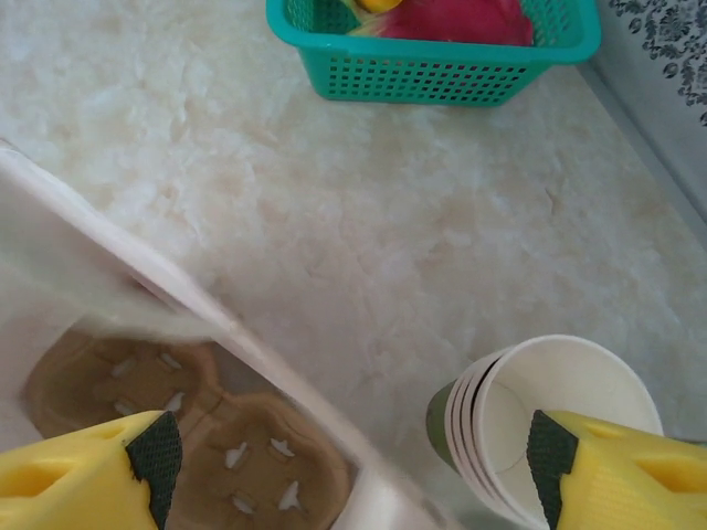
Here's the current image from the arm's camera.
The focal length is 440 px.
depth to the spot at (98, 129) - 0.397 m
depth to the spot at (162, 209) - 0.378 m
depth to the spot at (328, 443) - 0.315 m
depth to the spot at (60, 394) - 0.306 m
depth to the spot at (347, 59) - 0.351 m
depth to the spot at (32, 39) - 0.421 m
